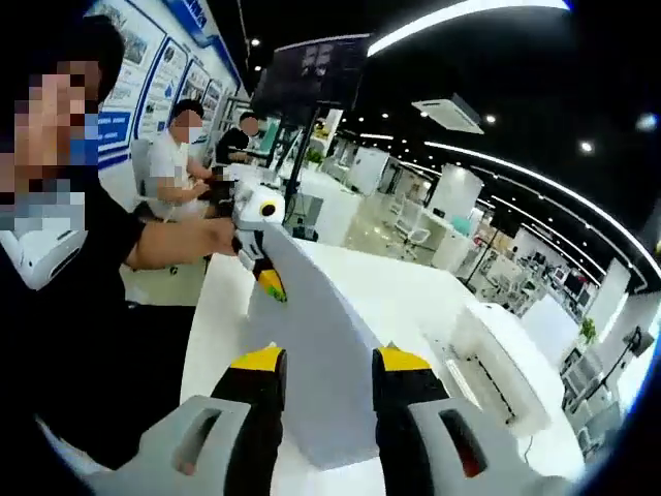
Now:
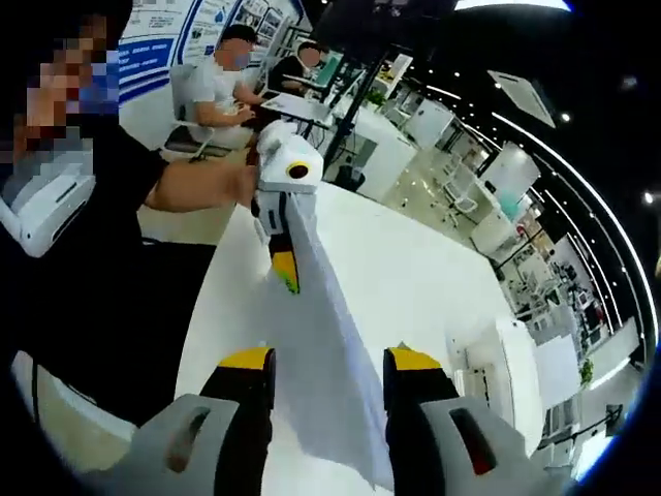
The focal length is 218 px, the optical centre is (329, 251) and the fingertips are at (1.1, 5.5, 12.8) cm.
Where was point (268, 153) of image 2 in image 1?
[242, 200]
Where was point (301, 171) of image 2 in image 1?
[270, 209]
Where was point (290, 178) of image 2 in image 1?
[262, 216]
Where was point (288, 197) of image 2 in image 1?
[263, 232]
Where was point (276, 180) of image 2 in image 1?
[251, 219]
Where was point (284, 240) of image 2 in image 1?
[266, 263]
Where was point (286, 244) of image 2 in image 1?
[269, 266]
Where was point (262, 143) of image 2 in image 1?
[237, 193]
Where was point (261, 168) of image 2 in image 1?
[239, 211]
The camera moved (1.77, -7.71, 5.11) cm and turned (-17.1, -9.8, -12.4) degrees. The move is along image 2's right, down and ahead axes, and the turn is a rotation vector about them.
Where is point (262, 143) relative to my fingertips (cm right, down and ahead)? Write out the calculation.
In image 1: (237, 193)
Lens distortion: too large to triangulate
Estimated depth ~ 22.5 cm
Right of the camera ~ -7.8 cm
Down from the camera ~ -12.7 cm
From the fingertips = (right, down, depth) - fingertips = (-7.8, -12.7, 22.5) - (1.1, 5.5, 12.8) = (-8.9, -18.2, 9.7) cm
Between the fingers? no
